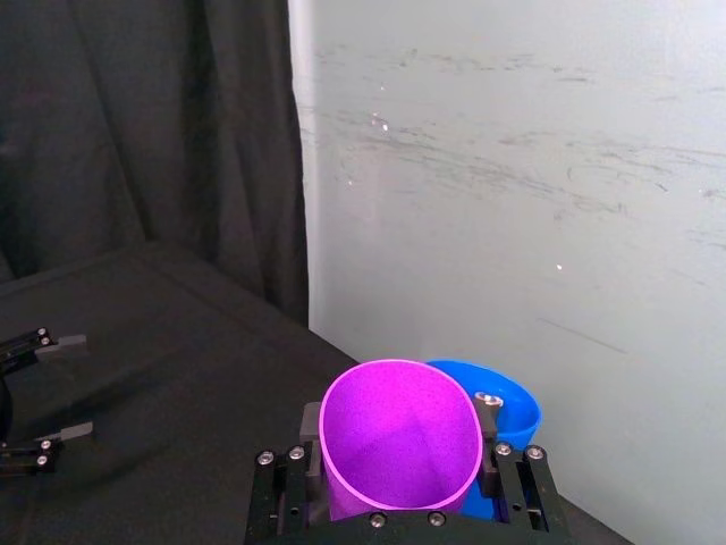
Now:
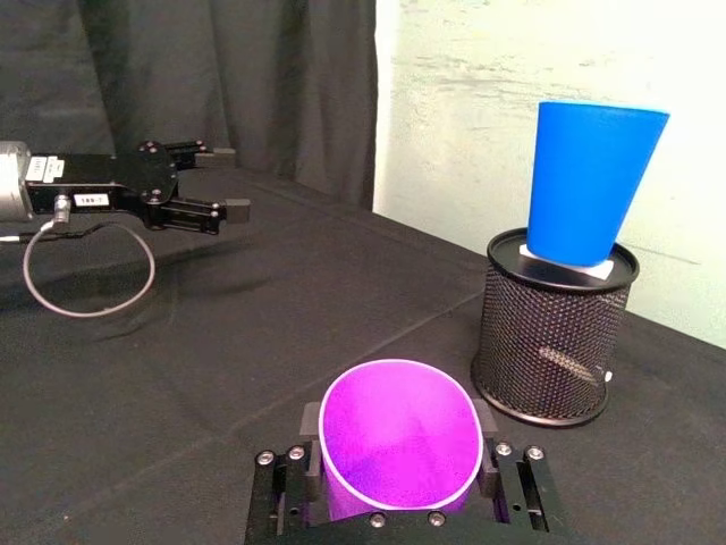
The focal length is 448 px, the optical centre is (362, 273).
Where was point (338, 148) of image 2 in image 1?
[263, 205]
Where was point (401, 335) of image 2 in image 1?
out of view
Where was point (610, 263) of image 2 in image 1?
out of view
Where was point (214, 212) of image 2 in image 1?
[42, 451]
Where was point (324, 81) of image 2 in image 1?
[241, 139]
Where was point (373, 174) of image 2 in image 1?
[304, 228]
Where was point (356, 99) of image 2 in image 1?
[278, 155]
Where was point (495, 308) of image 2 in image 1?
out of view
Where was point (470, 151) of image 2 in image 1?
[399, 213]
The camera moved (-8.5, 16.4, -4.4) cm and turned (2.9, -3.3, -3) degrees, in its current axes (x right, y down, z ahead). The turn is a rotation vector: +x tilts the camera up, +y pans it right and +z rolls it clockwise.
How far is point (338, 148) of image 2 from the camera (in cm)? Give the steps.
Match in image 1: (263, 205)
Lens distortion: small
Without the rotation = (263, 205) rotated by (-2.9, 3.3, 3) degrees = (293, 224)
Parallax in y = 224 - 148 = 76 px
Pixels from centre = 224 - 273 = -49 px
Depth = (focal length · move down - pixels from centre · move ahead) / parallax = (448 · 16.4 - (-49) · (-4.4)) / 76 = (7347.2 - 215.6) / 76 = 7131.6 / 76 = 93.8 cm
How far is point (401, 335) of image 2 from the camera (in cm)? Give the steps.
Match in image 1: out of view, so can't triangulate
Estimated depth ≈ 35.9 cm
